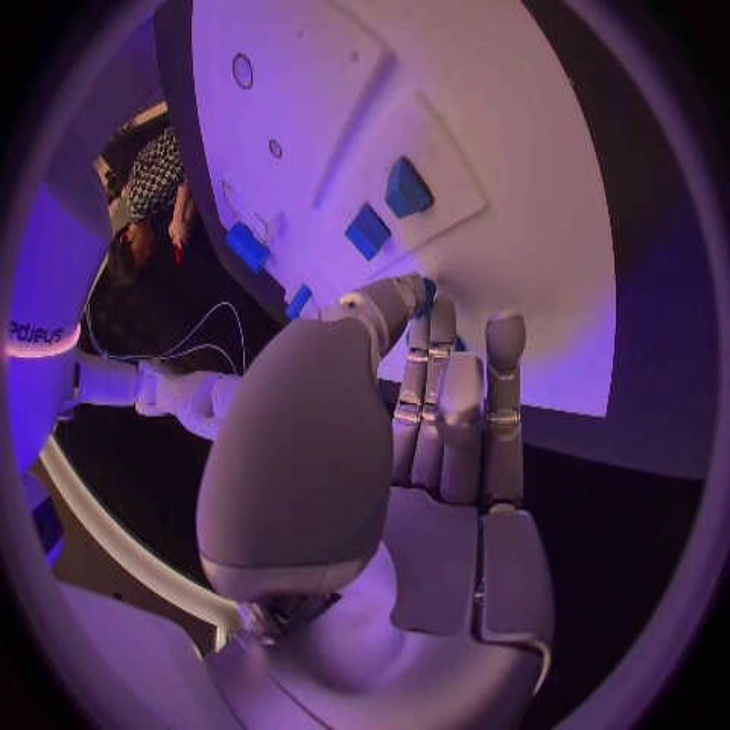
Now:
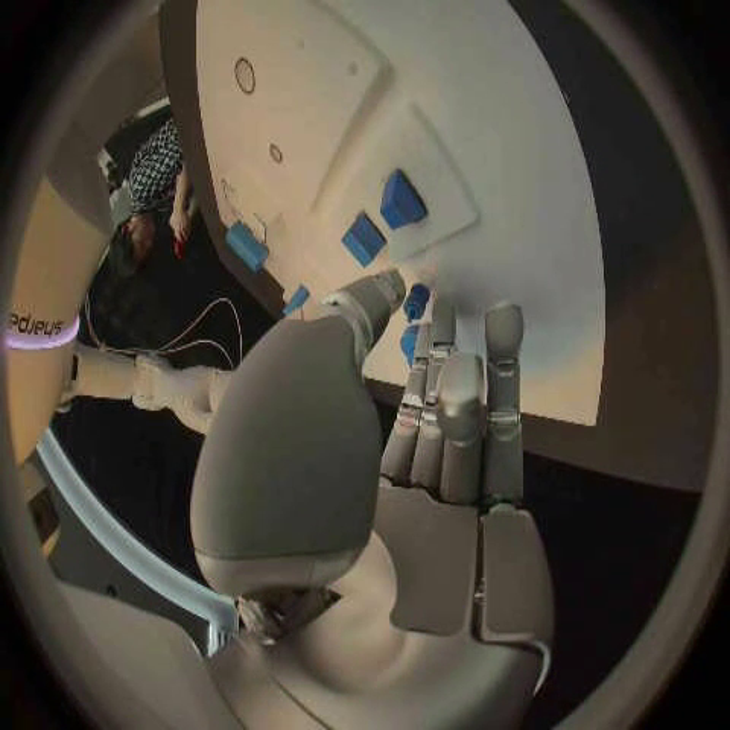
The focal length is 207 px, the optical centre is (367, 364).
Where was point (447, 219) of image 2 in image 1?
[454, 207]
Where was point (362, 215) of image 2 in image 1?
[366, 207]
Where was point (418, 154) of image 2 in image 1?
[424, 141]
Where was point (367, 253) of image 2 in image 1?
[371, 245]
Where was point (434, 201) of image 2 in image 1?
[440, 189]
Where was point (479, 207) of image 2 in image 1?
[487, 194]
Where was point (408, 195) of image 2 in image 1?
[413, 183]
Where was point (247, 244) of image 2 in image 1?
[247, 244]
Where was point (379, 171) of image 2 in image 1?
[383, 160]
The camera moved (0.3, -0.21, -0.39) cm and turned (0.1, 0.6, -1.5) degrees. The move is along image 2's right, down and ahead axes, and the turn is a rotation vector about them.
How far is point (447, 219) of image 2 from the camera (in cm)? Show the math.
In image 1: (454, 207)
Lens distortion: too large to triangulate
Depth by eye ≈ 8.6 cm
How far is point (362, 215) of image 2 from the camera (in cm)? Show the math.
In image 1: (366, 207)
Lens distortion: too large to triangulate
Depth by eye ≈ 11.4 cm
